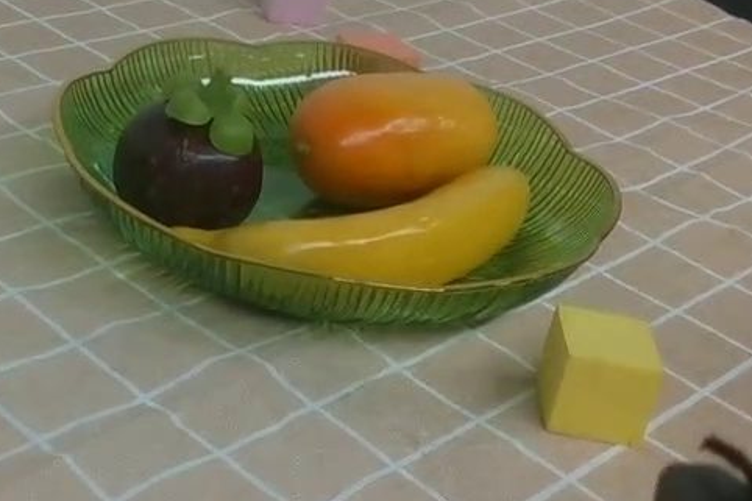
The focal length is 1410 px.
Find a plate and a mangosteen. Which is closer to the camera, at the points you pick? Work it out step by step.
Plate: at (275, 69), depth ≈ 71.6 cm
Mangosteen: at (184, 155), depth ≈ 57.5 cm
Depths: 57.5 < 71.6
Closer to the camera: mangosteen
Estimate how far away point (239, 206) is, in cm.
58.7
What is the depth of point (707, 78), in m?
0.89
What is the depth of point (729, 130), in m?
0.81
